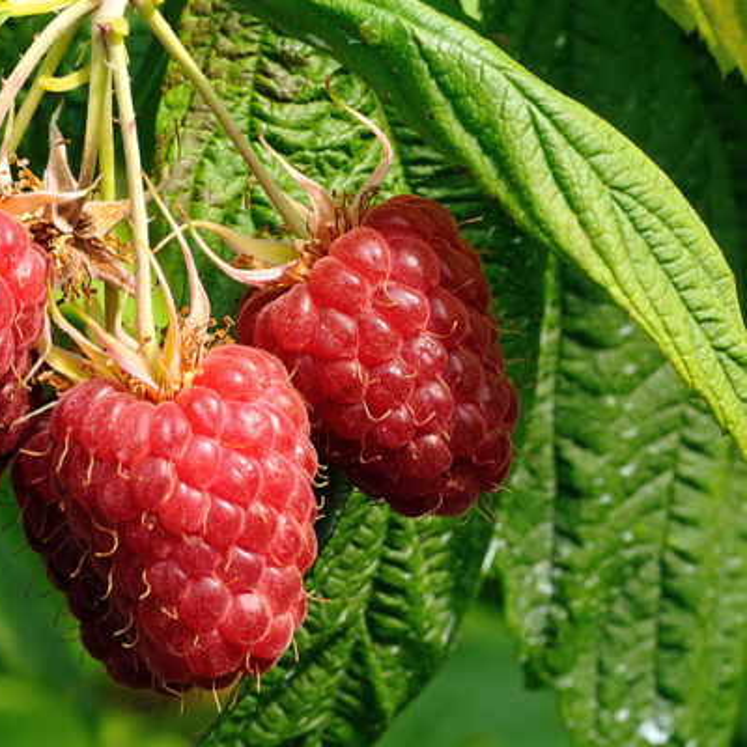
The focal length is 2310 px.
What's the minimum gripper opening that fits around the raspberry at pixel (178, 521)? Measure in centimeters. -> Roughly 1.9 cm.
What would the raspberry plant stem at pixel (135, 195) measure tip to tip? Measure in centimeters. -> It comes to about 2.5 cm.
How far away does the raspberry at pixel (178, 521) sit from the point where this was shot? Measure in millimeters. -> Somewhere near 147 mm.
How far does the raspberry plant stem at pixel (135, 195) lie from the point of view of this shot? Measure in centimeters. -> The camera is 15.4 cm from the raspberry plant stem at pixel (135, 195).
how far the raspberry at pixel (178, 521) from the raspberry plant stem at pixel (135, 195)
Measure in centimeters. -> Approximately 2.3 cm.
